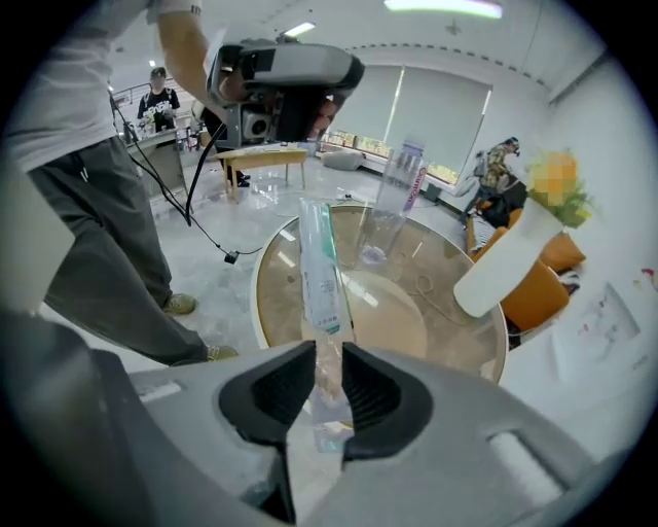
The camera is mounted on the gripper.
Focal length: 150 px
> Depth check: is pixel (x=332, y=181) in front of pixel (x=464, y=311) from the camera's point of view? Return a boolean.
false
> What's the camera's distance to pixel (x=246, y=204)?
1.34 m, roughly.
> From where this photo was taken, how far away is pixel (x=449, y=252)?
The camera is 0.44 m from pixel (x=449, y=252).
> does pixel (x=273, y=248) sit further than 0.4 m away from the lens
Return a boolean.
false
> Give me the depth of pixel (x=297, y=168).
Estimated at 2.55 m.
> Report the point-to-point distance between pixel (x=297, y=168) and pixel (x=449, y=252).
About 2.91 m.
